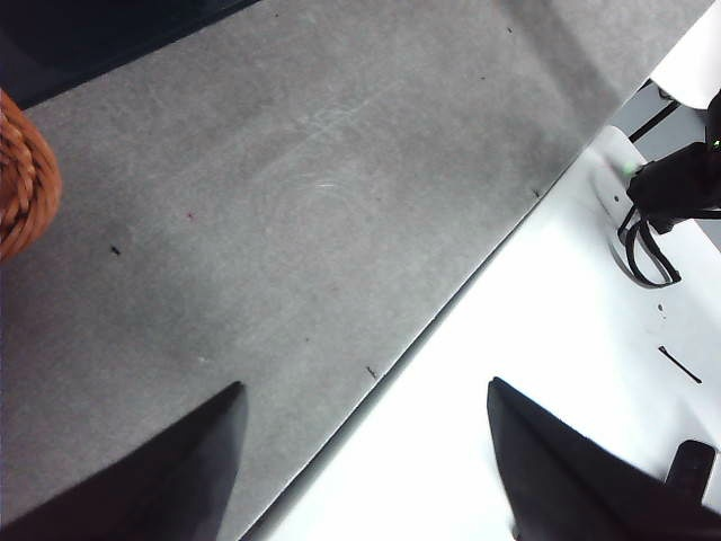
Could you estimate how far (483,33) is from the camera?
1.486 ft

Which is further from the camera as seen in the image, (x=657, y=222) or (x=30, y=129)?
(x=657, y=222)

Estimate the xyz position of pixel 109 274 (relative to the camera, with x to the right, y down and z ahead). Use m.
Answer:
(-0.131, 0.002, 0.261)

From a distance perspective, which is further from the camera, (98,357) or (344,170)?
(344,170)

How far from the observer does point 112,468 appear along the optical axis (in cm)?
8.3

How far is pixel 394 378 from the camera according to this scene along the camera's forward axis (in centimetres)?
32.1

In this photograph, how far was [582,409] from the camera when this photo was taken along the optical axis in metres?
0.387

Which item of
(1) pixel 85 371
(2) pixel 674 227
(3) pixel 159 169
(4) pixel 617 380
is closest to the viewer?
(1) pixel 85 371

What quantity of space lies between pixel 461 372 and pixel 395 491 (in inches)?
3.48

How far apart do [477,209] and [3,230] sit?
11.76 inches

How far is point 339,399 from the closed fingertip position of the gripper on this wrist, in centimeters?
18.3

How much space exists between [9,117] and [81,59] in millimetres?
100

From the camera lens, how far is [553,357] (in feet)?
1.270

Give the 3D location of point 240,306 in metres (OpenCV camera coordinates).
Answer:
(-0.072, 0.020, 0.288)

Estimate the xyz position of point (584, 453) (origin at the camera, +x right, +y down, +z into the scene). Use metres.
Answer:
(0.036, 0.030, 0.085)

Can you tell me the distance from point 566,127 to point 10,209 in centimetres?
43.3

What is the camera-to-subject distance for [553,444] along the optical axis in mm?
88

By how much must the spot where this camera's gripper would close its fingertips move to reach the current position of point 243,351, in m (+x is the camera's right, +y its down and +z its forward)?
(-0.070, 0.014, 0.159)

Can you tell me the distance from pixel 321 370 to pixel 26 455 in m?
0.145

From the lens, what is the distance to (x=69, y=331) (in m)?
0.246

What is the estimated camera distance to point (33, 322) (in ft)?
0.787

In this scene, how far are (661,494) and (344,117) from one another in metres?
0.321

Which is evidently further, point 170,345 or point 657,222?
point 657,222

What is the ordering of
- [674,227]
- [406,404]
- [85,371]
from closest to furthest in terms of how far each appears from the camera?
[85,371]
[406,404]
[674,227]

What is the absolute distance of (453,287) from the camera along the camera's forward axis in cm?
36.1

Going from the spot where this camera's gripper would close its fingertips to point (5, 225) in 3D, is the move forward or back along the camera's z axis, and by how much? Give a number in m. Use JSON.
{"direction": "forward", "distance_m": 0.069}

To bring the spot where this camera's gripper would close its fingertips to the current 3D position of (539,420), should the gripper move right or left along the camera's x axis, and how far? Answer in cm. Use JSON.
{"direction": "right", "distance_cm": 3.1}
